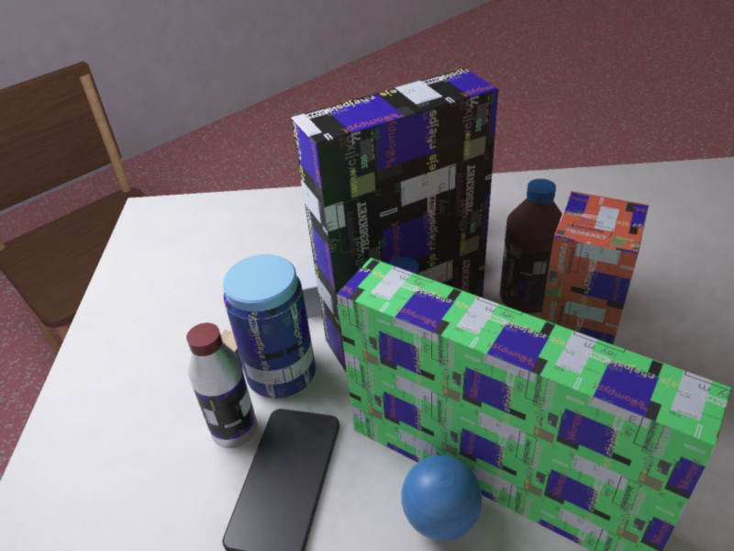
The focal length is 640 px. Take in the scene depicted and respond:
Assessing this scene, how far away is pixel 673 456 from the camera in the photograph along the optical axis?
1.415 feet

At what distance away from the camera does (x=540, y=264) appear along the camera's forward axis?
0.721 m

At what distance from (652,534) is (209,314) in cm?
54.3

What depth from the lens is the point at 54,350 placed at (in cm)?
200.6

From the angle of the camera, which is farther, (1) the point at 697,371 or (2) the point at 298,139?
(1) the point at 697,371

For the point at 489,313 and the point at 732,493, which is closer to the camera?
the point at 489,313

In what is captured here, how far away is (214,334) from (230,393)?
65 mm

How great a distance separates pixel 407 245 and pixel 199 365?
233 mm

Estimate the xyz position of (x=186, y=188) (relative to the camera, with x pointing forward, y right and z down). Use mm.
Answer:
(2774, -780, -375)

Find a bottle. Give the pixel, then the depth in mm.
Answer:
(220, 387), 594 mm

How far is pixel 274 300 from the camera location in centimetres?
60.7

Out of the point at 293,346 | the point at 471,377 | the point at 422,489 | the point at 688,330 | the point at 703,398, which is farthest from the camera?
the point at 688,330

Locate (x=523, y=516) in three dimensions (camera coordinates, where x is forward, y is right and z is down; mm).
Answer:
(580, 142, 218)

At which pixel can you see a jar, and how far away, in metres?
(270,324), 0.619 metres

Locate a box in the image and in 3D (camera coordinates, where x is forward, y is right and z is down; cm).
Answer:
(593, 264), at (54.0, 19.0, -1.0)

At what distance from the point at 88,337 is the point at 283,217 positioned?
1.047 feet

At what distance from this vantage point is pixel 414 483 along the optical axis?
1.783 feet

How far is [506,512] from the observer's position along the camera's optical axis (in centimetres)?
58.4

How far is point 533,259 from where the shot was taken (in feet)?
2.352

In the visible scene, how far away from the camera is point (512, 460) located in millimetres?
537
